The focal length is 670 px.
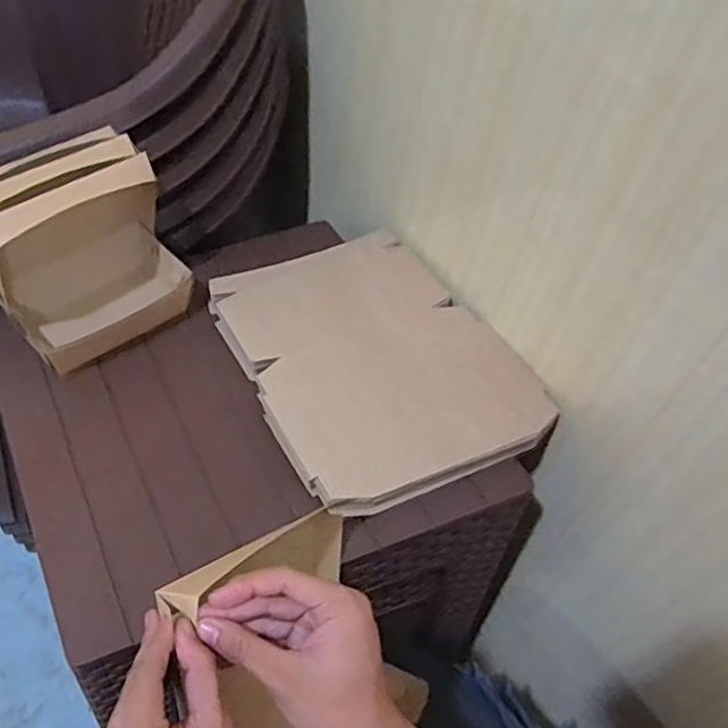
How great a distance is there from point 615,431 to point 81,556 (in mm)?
492

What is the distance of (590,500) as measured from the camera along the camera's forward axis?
2.283ft

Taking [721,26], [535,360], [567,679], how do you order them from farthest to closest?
[567,679], [535,360], [721,26]

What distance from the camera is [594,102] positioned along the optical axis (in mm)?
592

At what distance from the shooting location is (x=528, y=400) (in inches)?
27.13

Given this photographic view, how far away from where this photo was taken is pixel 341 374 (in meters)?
0.694

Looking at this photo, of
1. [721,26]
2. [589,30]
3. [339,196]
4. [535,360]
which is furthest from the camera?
[339,196]

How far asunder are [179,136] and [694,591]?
2.245 ft

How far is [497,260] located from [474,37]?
0.195 metres

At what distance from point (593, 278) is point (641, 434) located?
0.462 feet

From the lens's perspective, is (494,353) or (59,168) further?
(494,353)

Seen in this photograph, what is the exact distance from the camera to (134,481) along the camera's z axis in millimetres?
593

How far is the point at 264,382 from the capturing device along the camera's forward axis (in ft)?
2.198

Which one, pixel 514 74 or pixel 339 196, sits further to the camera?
pixel 339 196

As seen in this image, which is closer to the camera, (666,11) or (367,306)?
(666,11)

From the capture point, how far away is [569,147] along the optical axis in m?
0.625

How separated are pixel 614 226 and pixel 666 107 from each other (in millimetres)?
93

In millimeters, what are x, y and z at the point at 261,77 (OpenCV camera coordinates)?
(-129, -324, 839)

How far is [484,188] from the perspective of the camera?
0.719 metres

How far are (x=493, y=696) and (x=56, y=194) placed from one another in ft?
2.083

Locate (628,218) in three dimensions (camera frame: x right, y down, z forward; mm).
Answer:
(197, -104, 591)

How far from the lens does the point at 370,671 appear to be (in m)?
0.360

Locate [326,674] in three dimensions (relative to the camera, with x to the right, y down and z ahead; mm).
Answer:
(-21, 176, 355)
